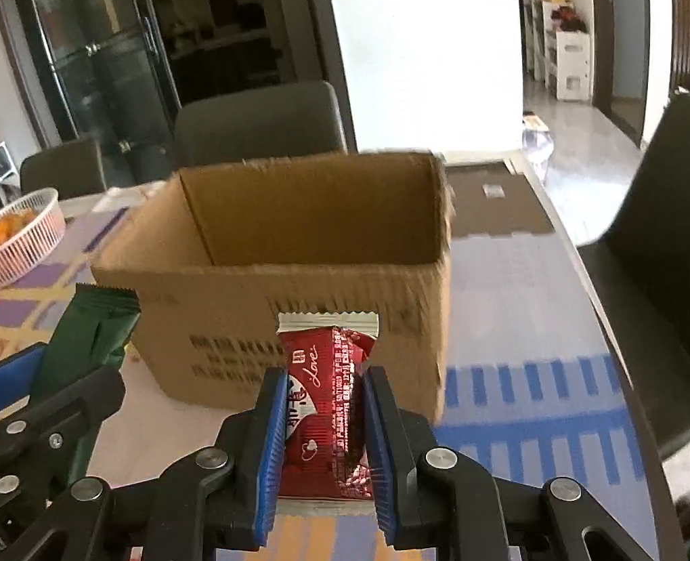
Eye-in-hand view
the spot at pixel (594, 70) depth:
261.6 cm
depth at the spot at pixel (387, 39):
116.5 cm
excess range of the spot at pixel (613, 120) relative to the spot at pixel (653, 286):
191.8 cm
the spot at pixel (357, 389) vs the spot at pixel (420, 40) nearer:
the spot at pixel (357, 389)
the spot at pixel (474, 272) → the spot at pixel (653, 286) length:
44.5 cm
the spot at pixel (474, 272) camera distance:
41.4 cm
